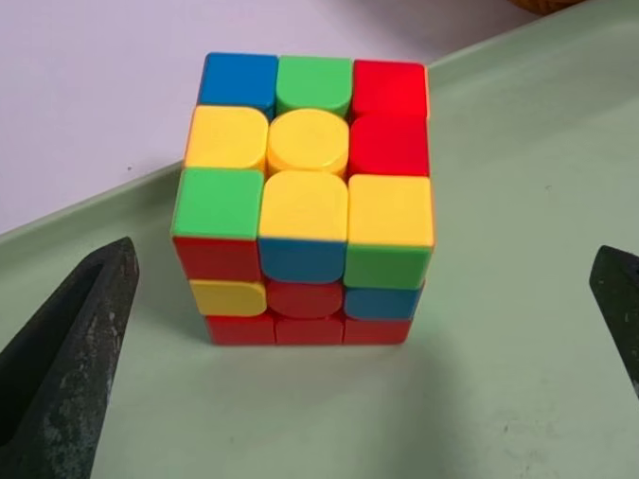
Q1. If I'm looking through this camera, how far away is the green tray at (562, 409)?
A. 16.4 cm
B. 8.9 cm
A1. A.

Q2. Taking depth into account, what's the distance between the green tray at (562, 409) and the multicoloured puzzle cube at (303, 202)?
A. 9.4 cm
B. 34.0 cm
C. 17.9 cm
D. 64.8 cm
A2. A.

Q3. Tell me: the multicoloured puzzle cube at (303, 202) or pixel (186, 396), which is nearer the camera?
A. pixel (186, 396)
B. the multicoloured puzzle cube at (303, 202)
A3. B.

Q4. distance camera pixel (120, 407)
A. 57.9 cm
B. 30.7 cm
C. 16.2 cm
D. 8.6 cm
A4. C.

Q5. Straight-line distance, pixel (561, 334) to pixel (271, 260)?
A. 15.4 cm
B. 5.8 cm
C. 3.6 cm
D. 9.5 cm
A5. D.

Q6. Pixel (271, 260): less than 25 cm from camera?
A. Yes
B. No
A6. A.

